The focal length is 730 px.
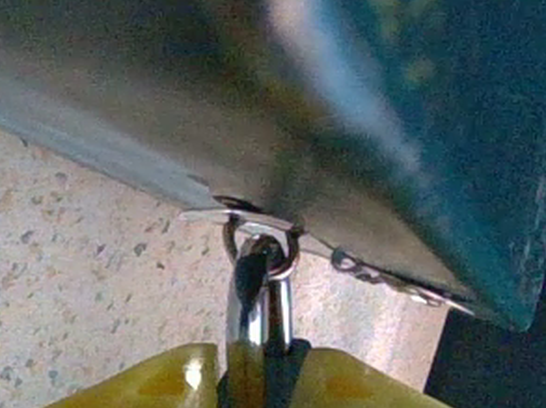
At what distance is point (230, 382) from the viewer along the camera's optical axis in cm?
8.2

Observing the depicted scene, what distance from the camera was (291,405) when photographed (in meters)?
0.077

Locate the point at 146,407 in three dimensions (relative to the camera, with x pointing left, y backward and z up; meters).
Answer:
(0.013, -0.076, -0.020)

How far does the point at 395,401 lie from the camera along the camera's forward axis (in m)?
0.078

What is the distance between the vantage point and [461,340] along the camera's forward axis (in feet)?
2.234

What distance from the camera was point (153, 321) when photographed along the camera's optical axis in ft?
0.604

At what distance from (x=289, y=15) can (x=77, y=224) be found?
0.106m

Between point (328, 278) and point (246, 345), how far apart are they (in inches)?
8.57

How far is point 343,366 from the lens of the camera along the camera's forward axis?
8.6cm

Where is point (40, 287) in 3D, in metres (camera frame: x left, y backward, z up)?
(0.045, -0.140, -0.016)

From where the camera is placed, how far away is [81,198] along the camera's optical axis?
14.2 cm

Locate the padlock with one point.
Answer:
(258, 313)

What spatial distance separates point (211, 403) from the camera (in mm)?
77
